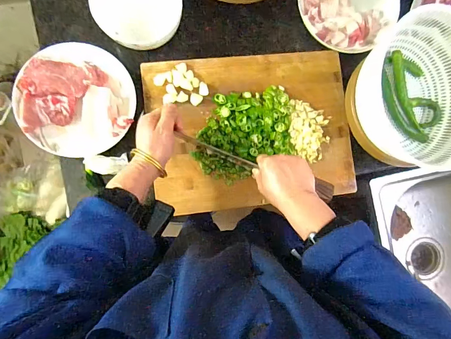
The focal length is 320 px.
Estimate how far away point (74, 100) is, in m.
0.522
